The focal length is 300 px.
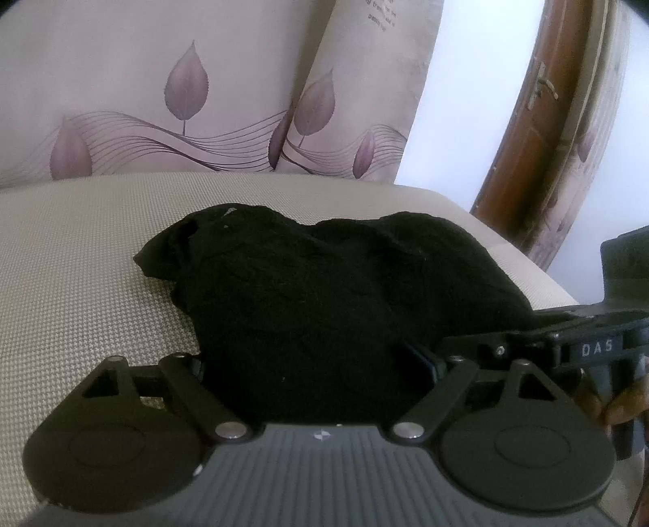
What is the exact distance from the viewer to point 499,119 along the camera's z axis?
62.2 centimetres

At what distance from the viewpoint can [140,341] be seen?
14.6 centimetres

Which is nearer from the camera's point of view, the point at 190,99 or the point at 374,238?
the point at 374,238

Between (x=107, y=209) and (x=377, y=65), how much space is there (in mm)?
393

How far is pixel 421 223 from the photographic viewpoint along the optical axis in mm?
235

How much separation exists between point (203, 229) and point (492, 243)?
0.470 meters

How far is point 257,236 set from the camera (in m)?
0.178

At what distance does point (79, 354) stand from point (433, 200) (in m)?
0.580

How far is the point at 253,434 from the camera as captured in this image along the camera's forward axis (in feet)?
0.200

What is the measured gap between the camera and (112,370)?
0.077m

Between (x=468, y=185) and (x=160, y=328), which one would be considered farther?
(x=468, y=185)

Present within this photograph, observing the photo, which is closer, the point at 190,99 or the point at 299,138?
the point at 190,99

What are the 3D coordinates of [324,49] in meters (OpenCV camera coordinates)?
(0.006, -0.273, 0.299)

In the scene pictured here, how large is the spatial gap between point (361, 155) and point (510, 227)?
0.894 metres

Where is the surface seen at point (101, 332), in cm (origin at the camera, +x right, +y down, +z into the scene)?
(-12.6, 3.4, 13.9)

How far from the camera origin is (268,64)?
0.312m

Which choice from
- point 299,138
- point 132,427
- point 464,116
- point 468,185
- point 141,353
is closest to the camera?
point 132,427

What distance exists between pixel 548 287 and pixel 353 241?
404mm

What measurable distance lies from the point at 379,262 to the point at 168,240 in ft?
0.455

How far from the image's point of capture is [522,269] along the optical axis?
414 millimetres

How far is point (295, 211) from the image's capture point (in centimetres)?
32.3

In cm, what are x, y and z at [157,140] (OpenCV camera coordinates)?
(-19.6, -16.0, 30.5)

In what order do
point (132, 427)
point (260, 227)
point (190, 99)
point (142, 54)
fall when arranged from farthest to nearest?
1. point (190, 99)
2. point (142, 54)
3. point (260, 227)
4. point (132, 427)
